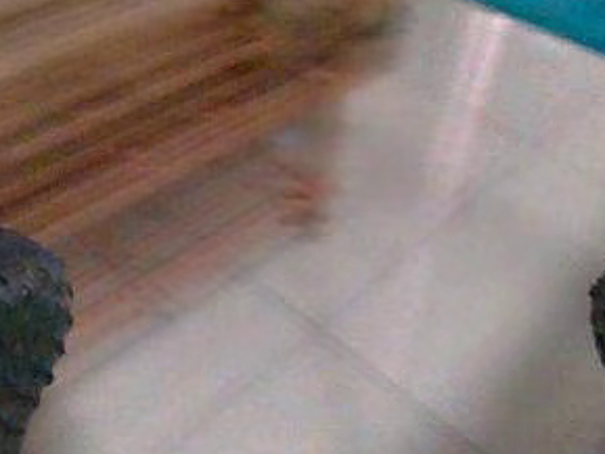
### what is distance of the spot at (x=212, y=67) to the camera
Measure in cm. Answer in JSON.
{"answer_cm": 88.5}

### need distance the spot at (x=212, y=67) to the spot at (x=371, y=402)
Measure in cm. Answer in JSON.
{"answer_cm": 39.8}

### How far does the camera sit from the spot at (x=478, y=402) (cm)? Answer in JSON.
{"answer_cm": 93.2}

